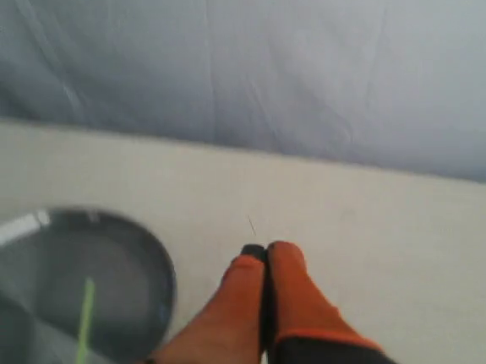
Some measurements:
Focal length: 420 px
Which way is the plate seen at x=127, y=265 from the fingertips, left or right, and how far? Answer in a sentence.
Measured left/right from the fingertips, the plate seen at x=127, y=265 sits 14.7 centimeters left.
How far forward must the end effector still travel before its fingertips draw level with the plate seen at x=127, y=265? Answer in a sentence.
The approach depth from the fingertips to the plate seen at x=127, y=265 is about 27.8 centimeters.
